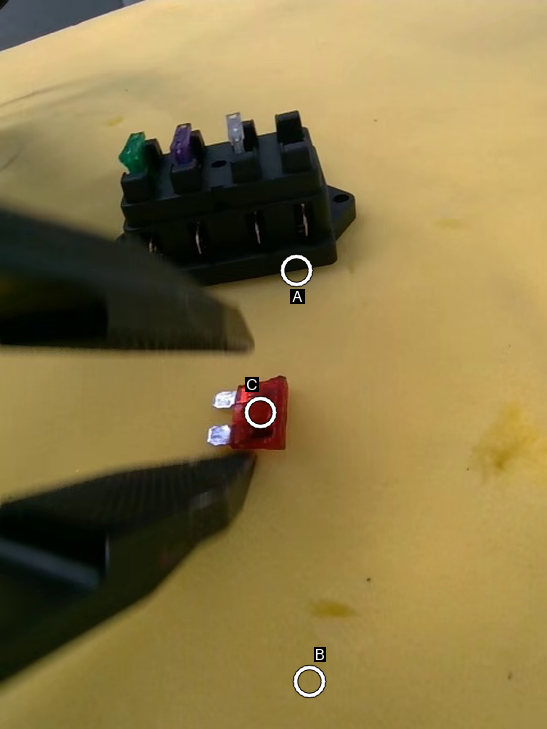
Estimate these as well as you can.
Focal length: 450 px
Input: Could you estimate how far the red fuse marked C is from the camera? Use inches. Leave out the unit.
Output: 4.0
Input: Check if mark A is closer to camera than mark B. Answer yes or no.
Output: no
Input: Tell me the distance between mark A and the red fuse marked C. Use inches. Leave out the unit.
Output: 2.3
